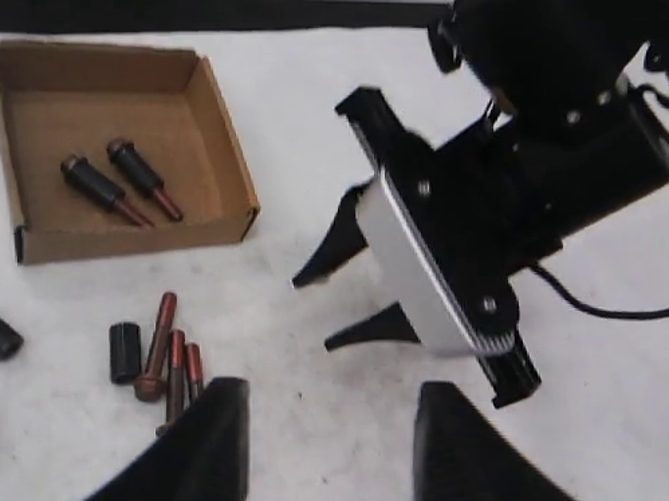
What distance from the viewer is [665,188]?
72.3 cm

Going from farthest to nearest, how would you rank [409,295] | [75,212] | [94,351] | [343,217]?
[75,212]
[94,351]
[343,217]
[409,295]

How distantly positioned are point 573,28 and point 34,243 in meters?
0.315

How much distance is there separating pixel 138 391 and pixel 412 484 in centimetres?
18.1

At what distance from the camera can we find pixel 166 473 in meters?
0.082

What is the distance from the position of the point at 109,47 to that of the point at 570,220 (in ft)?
1.193

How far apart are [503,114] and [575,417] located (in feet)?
0.963

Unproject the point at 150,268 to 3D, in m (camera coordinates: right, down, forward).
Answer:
(-0.123, 0.012, 0.443)

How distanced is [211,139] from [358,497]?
0.279 metres

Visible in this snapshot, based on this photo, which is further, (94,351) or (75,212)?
(75,212)

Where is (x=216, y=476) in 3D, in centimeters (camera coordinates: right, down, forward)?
(-1.6, 3.1, 9.1)

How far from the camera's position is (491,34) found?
0.252 metres

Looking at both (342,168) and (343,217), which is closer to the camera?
(343,217)

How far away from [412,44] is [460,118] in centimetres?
10.6

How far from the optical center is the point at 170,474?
0.269 ft

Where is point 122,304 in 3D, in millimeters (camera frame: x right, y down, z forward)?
(-135, 35, 421)

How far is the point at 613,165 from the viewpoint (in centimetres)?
25.9

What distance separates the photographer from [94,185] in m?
0.442

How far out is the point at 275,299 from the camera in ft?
1.528

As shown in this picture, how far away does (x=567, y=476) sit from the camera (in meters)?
0.471

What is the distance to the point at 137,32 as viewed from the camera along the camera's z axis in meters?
0.562

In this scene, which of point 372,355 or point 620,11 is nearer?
point 620,11

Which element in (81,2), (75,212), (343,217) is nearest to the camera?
(343,217)
